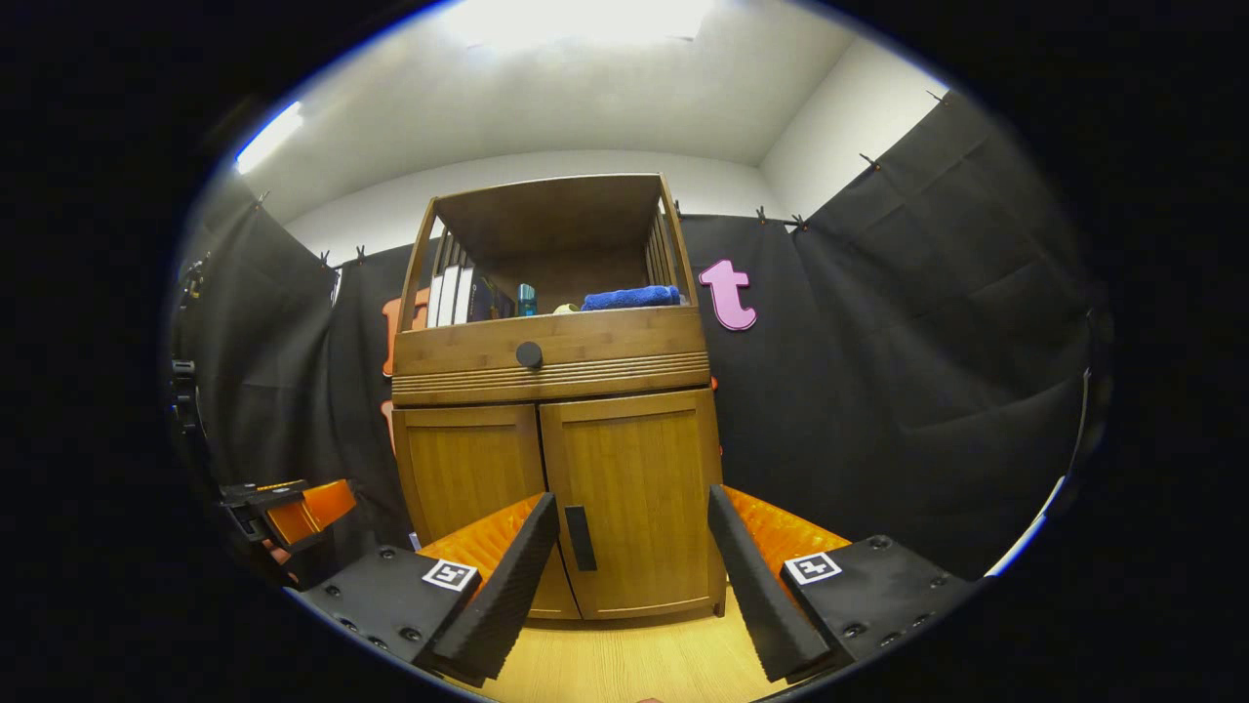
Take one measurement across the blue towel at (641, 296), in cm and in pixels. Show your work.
True span: about 18.7 cm
Edges: (584, 301), (680, 294)
Span in the image = sqrt((680 - 584)^2 + (301 - 294)^2) = 96 px
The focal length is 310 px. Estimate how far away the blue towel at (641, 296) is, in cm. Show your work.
Depth = focal length * true span / span in the image = 310 * 18.7 / 96 = 60.4 cm
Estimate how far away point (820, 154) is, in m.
1.35
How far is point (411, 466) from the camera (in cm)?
42.6
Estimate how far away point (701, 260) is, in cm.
112.5
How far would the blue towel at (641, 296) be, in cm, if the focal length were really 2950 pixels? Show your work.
Depth = focal length * true span / span in the image = 2950 * 18.7 / 96 = 574.6 cm
